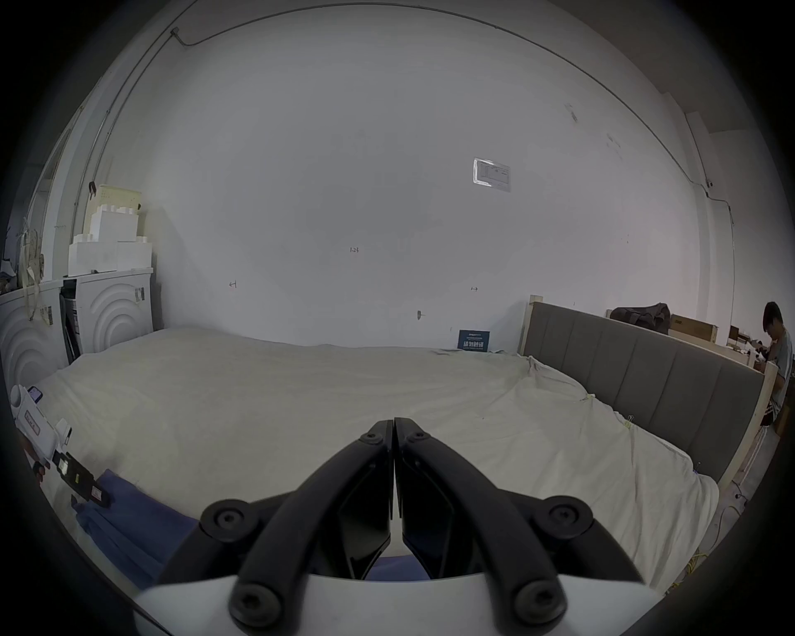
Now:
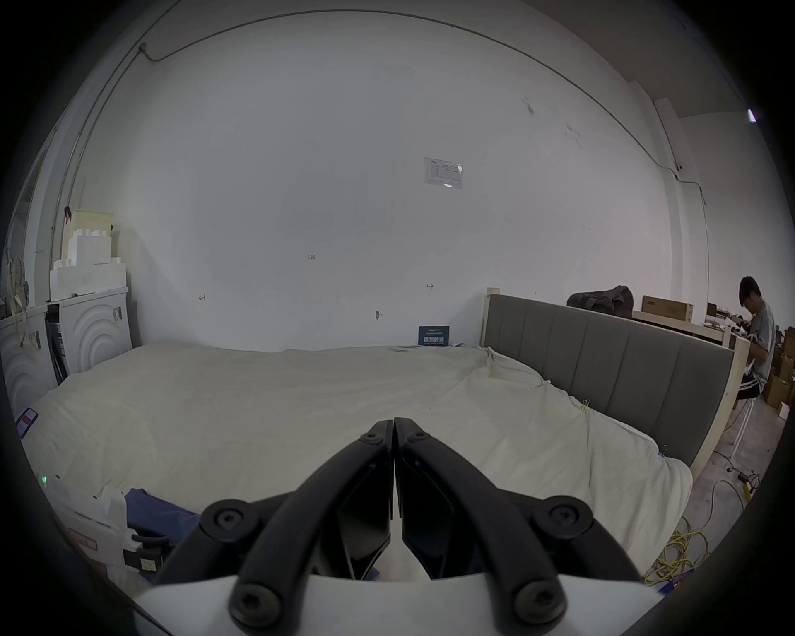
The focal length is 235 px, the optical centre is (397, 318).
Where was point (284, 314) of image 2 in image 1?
[321, 307]
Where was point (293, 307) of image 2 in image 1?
[331, 301]
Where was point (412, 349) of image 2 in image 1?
[453, 353]
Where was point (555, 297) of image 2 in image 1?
[591, 310]
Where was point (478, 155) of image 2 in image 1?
[525, 160]
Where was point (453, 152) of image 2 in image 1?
[501, 155]
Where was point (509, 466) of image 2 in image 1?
[566, 480]
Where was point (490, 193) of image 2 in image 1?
[536, 199]
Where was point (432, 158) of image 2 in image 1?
[480, 159]
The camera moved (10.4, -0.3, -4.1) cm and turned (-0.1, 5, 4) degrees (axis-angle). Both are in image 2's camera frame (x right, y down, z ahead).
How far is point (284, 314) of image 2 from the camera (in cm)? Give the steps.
Same point in image 1: (321, 307)
Lens distortion: too large to triangulate
Depth by eye ≈ 109.5 cm
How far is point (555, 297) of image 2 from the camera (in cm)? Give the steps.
Same point in image 1: (591, 310)
Lens distortion: too large to triangulate
Depth by eye ≈ 140.1 cm
